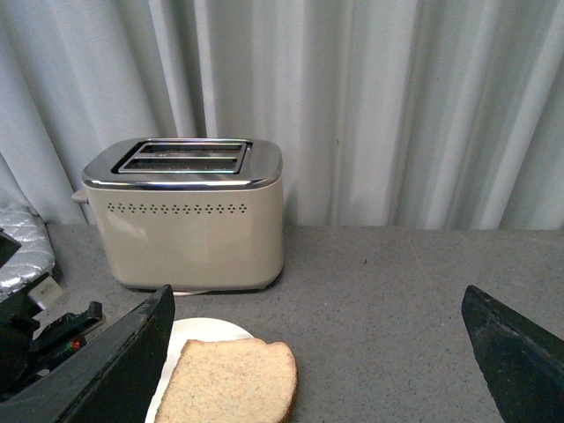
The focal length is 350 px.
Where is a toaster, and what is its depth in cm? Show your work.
Pixel: (189, 225)
Endpoints: (94, 215), (282, 215)
Size in the image = 282 − 94 = 188 px
Physical size ≈ 23.7 cm
Depth = focal length × physical size ÷ size in the image = 350 × 23.7 ÷ 188 = 44.1 cm
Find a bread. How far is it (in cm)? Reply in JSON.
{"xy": [231, 381], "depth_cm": 36.1}
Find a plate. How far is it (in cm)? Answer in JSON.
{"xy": [187, 332], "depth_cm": 43.5}
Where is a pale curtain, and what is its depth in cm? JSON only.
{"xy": [370, 106], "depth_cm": 57.0}
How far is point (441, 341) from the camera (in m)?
0.43
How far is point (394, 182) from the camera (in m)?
0.63
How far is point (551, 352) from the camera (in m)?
0.07
